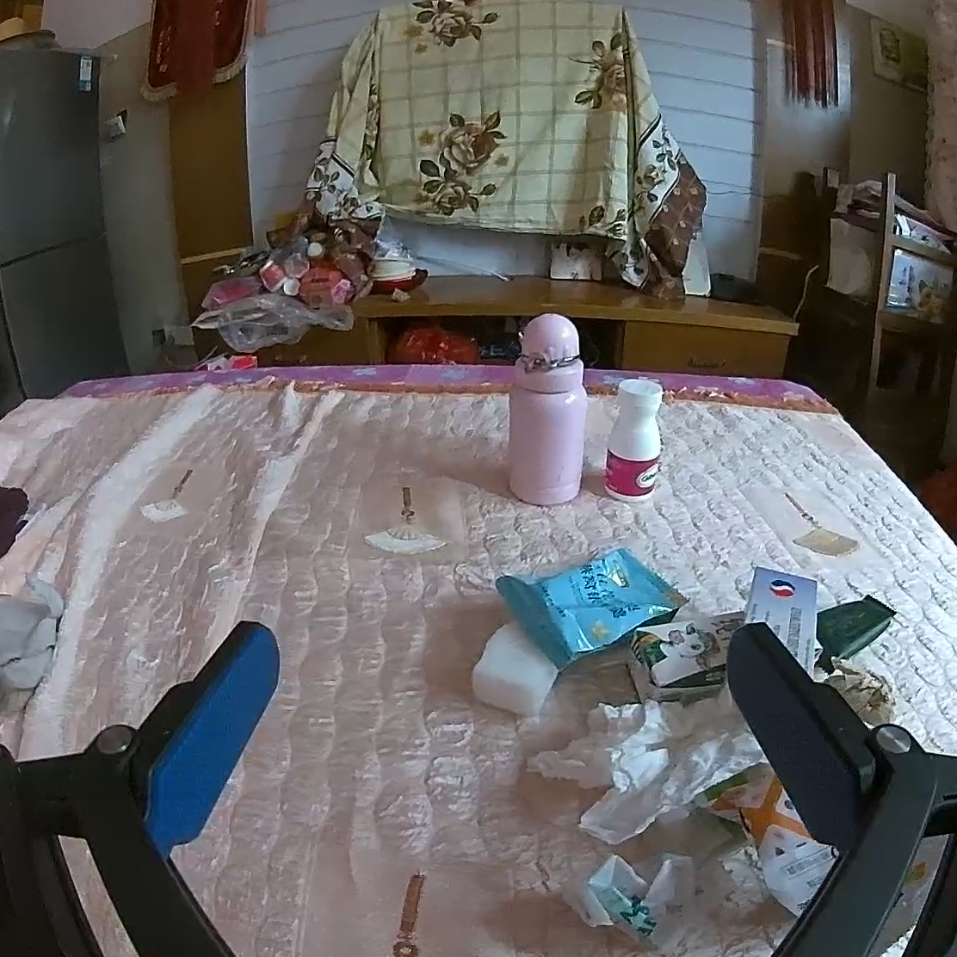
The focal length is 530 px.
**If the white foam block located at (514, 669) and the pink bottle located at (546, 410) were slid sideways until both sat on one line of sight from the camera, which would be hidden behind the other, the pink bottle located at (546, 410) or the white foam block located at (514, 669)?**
the pink bottle

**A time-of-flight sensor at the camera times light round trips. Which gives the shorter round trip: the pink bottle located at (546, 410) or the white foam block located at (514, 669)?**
the white foam block

